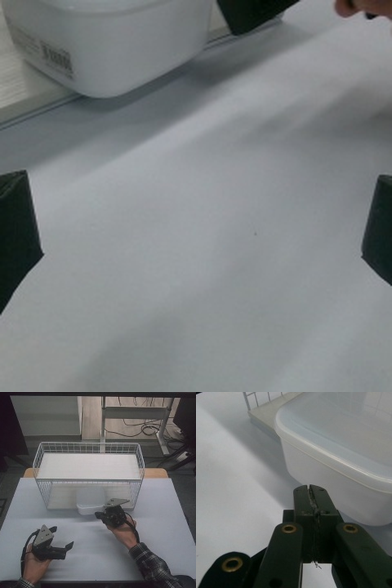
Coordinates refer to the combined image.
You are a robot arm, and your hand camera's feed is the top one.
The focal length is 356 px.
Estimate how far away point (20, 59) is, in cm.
25.0
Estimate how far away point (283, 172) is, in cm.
21.3
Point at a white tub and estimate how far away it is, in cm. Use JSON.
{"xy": [111, 41], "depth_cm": 19.7}
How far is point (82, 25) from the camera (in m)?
0.187
